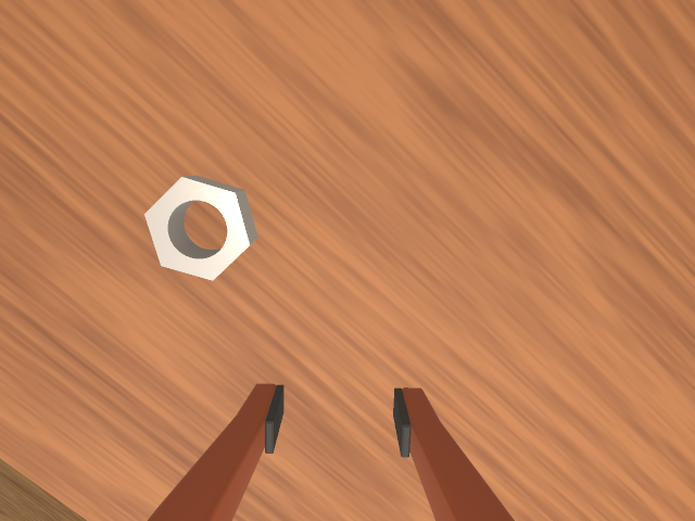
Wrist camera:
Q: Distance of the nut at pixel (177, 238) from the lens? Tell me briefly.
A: About 20.3 cm from the camera.
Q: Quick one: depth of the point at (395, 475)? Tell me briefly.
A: That's 24.3 cm.
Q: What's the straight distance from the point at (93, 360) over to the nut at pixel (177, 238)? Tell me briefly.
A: About 8.0 cm, straight-line.
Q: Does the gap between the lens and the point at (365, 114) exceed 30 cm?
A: no
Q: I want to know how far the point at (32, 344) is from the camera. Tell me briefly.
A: It's about 22.5 cm away.
